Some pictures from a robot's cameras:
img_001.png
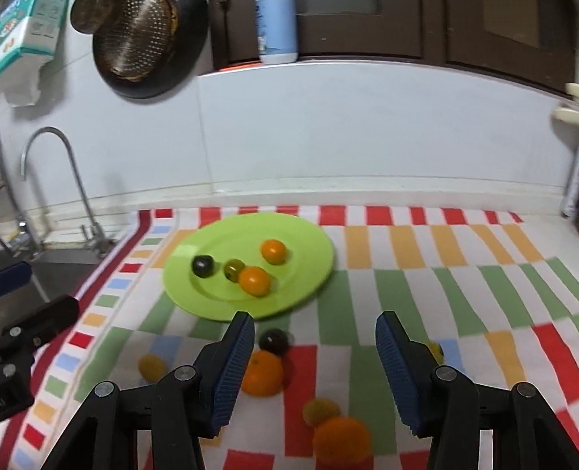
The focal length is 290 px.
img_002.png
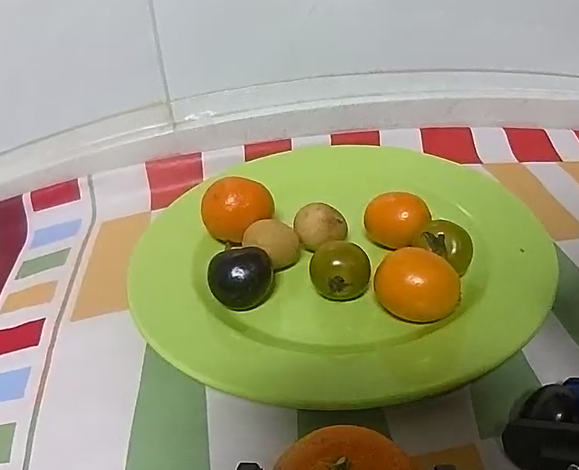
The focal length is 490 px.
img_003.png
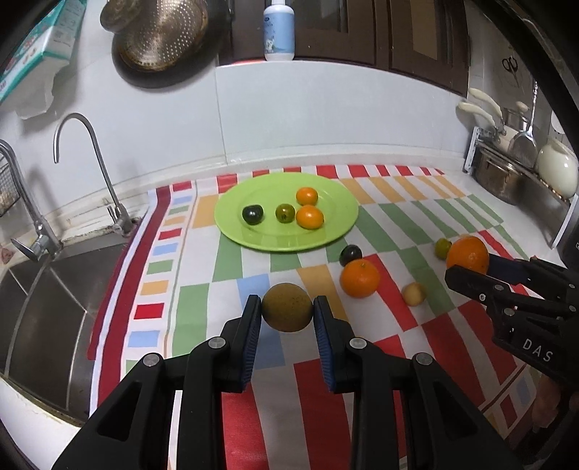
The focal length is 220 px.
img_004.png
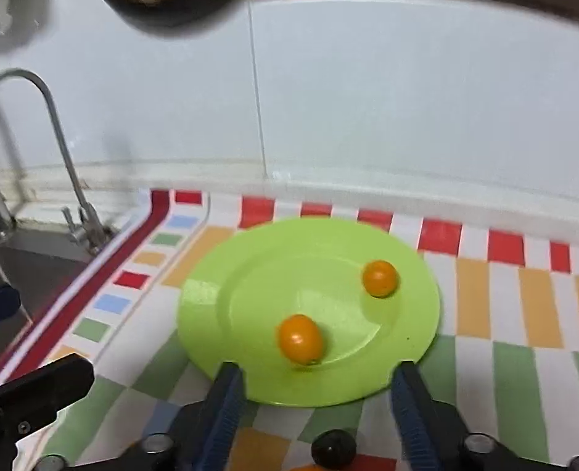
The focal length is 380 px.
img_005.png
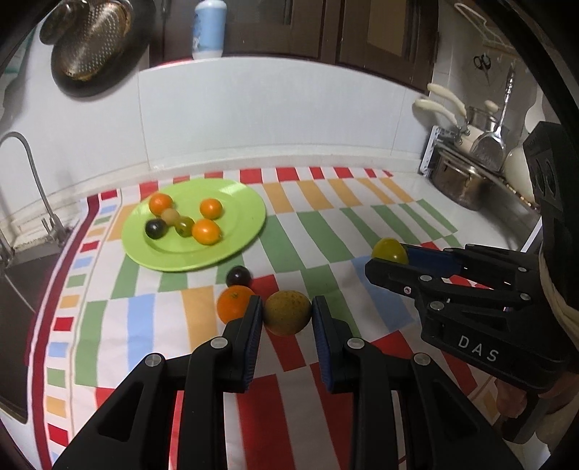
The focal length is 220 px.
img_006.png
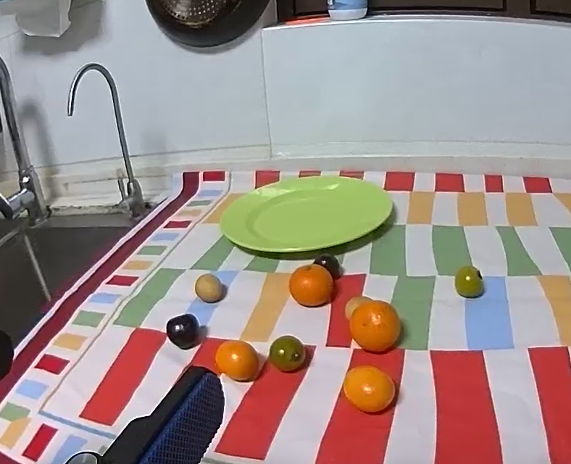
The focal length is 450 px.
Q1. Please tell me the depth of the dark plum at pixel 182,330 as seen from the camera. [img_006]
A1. 37 centimeters.

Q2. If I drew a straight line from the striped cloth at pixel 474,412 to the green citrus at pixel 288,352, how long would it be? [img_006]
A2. 14 centimeters.

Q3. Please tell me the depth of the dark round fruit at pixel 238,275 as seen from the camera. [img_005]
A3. 22 centimeters.

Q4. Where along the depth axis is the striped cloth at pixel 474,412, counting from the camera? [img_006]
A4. 27 centimeters.

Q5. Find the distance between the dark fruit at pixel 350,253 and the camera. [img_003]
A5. 24 centimeters.

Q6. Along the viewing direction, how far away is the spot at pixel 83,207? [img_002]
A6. 35 centimeters.

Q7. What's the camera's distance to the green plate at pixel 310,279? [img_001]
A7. 32 centimeters.

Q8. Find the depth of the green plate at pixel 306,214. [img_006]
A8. 58 centimeters.

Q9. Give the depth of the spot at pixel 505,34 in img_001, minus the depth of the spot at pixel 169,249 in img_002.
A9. 6 centimeters.

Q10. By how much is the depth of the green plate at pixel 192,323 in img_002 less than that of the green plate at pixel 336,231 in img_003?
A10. 7 centimeters.

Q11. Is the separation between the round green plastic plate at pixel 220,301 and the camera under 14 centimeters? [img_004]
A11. No.

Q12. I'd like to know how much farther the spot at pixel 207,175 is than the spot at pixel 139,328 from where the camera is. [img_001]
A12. 19 centimeters.

